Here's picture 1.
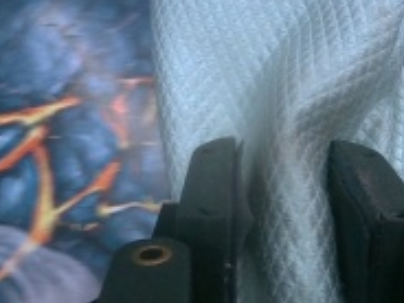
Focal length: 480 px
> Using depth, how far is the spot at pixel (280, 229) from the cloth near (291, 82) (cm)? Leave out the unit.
2.7
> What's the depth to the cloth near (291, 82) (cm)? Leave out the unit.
8.8
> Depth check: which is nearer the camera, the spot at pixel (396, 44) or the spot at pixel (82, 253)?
spot at pixel (396, 44)
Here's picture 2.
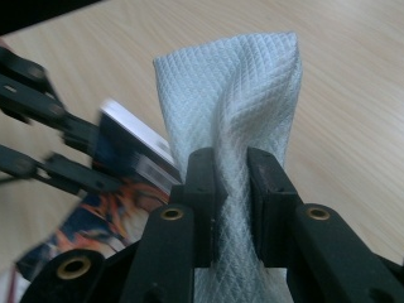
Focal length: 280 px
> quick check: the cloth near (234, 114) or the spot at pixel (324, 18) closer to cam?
cloth near (234, 114)
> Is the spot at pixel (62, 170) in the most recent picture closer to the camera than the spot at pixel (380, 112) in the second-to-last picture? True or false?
false
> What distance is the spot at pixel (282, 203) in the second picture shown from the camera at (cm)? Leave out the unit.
7.4
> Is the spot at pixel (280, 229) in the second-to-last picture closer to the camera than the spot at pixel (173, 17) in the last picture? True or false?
true
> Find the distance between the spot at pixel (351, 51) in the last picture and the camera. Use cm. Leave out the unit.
31.3
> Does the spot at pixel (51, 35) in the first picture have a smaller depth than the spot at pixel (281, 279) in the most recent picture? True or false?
false
